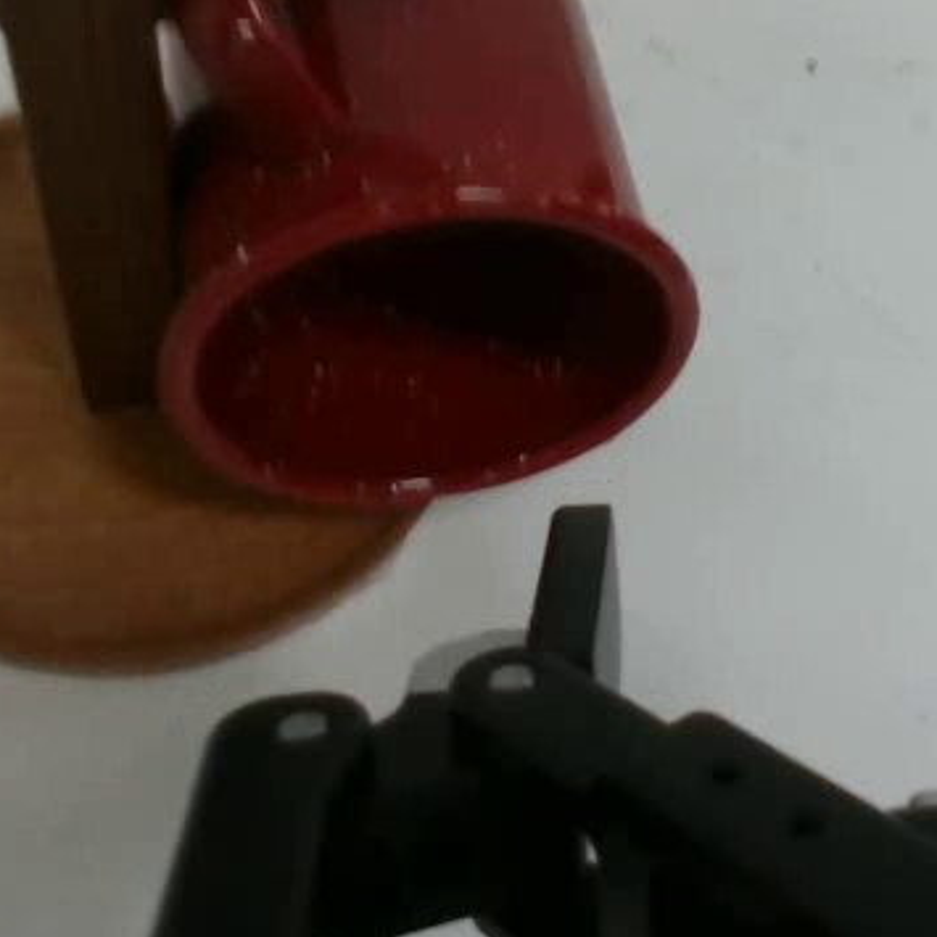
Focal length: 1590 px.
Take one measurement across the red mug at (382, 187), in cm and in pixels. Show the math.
Real span: about 8.0 cm
Endpoints: (185, 185), (634, 191)
Span in the image = sqrt((634 - 185)^2 + (191 - 185)^2) = 449 px
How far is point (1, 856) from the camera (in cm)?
31.9
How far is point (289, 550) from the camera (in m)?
0.349
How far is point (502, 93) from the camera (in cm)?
28.4
